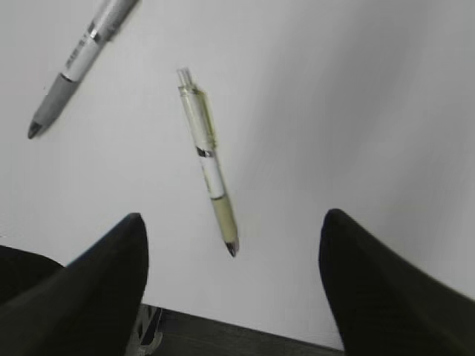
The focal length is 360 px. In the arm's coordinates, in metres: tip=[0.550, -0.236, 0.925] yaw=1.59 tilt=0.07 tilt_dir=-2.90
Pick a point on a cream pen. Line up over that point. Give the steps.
Cream pen: at (208, 159)
Going straight down, the gripper lands at: (234, 128)
Offset right in the picture ≈ -0.018 m
Offset up in the picture ≈ -0.021 m
Picture right, in the arm's axes = (cos(yaw), sin(yaw)) = (cos(1.59), sin(1.59)) = (-0.019, 1.000)
Picture up, in the arm's axes = (-sin(yaw), cos(yaw)) = (-1.000, -0.019)
Move = offset right · picture right + offset up · picture up = -0.018 · (-0.019, 1.000) + (-0.021) · (-1.000, -0.019) = (0.021, -0.018) m
Target = tip + move = (0.550, -0.236) + (0.021, -0.018) = (0.571, -0.254) m
Length of the move = √(0.021² + (-0.018)²) = 0.028 m
Lined up before the move (within 0.02 m)? 0.028 ≥ 0.02, so no
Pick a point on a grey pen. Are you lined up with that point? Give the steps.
Grey pen: at (78, 63)
Going straight down, the gripper lands at: (234, 128)
Offset right in the picture ≈ -0.099 m
Offset up in the picture ≈ 0.044 m
Picture right, in the arm's axes = (cos(yaw), sin(yaw)) = (cos(1.59), sin(1.59)) = (-0.019, 1.000)
Picture up, in the arm's axes = (-sin(yaw), cos(yaw)) = (-1.000, -0.019)
Move = offset right · picture right + offset up · picture up = -0.099 · (-0.019, 1.000) + 0.044 · (-1.000, -0.019) = (-0.042, -0.100) m
Target = tip + move = (0.550, -0.236) + (-0.042, -0.100) = (0.508, -0.336) m
Length of the move = √((-0.042)² + (-0.100)²) = 0.108 m
Lined up (within 0.02 m)? 0.108 ≥ 0.02, so no
